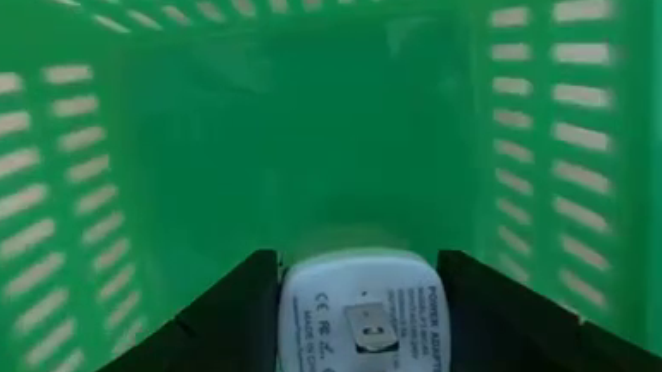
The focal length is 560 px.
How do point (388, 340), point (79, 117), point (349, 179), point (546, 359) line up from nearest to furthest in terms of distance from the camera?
point (546, 359)
point (388, 340)
point (79, 117)
point (349, 179)

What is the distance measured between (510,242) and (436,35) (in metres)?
0.053

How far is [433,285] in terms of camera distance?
93mm

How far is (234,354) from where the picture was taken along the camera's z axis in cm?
6.7

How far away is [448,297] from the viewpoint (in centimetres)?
9.6

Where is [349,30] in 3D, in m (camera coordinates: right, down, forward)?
(0.004, -0.036, 0.128)

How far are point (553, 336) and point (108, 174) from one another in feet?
0.339

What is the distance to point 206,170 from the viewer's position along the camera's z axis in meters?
0.136

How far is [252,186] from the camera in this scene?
13.8 centimetres

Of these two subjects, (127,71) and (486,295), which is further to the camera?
(127,71)

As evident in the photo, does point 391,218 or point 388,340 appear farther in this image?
point 391,218

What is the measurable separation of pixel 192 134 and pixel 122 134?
17 millimetres

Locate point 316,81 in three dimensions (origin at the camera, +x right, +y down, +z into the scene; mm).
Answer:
(-4, -25, 131)

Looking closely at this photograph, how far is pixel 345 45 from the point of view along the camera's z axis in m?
0.129

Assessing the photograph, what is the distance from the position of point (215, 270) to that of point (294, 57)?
0.190 feet

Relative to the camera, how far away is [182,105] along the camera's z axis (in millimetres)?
131

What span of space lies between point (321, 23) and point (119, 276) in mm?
79

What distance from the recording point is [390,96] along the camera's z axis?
0.437ft

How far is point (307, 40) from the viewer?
0.421ft

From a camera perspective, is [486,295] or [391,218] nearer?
[486,295]

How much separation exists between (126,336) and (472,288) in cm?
9.4

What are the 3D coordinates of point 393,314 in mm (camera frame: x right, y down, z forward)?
(10, 21, 92)

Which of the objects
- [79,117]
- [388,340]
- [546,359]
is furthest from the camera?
[79,117]
